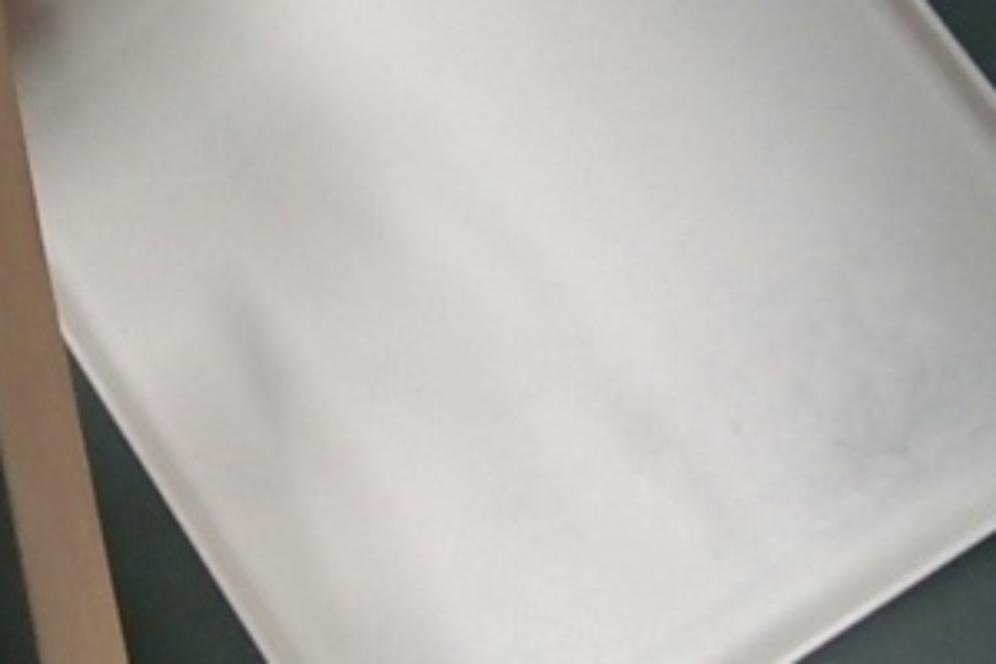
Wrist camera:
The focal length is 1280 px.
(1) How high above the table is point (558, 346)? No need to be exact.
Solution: 0 mm
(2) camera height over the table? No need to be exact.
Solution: 389 mm
